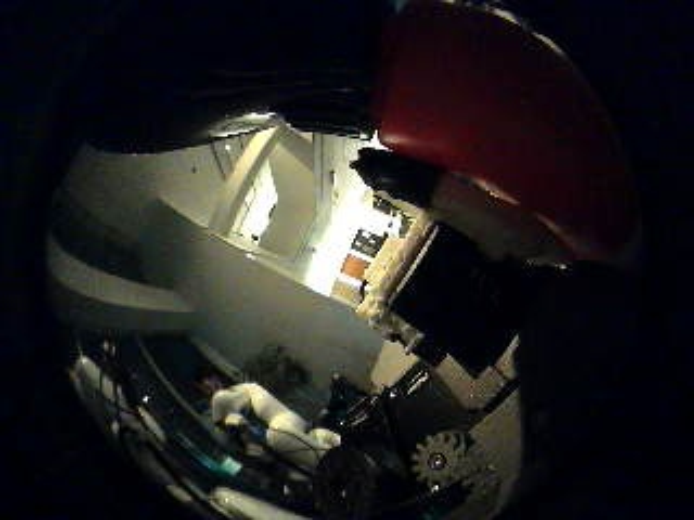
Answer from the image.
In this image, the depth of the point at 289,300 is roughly 2.15 meters.
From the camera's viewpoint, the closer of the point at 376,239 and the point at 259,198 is the point at 259,198.
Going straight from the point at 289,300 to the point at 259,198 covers 4.03 meters.
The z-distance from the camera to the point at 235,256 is 2.31 meters.
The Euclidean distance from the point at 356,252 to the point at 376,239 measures 0.96 meters.
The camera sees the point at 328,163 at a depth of 3.96 meters.
